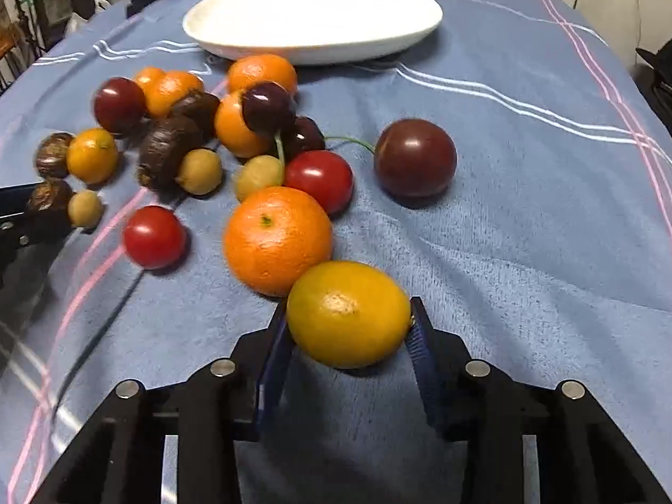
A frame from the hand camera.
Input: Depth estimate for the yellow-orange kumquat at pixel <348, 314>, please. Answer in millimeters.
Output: Roughly 95 millimeters
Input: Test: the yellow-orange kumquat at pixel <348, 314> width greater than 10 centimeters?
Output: No
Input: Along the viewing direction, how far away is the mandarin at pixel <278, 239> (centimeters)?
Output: Roughly 11.5 centimeters
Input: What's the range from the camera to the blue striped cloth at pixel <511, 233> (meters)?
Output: Roughly 0.155 meters
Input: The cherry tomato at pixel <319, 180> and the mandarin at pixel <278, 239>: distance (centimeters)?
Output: Roughly 3.9 centimeters
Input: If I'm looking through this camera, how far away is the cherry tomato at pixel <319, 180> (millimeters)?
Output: Roughly 143 millimeters
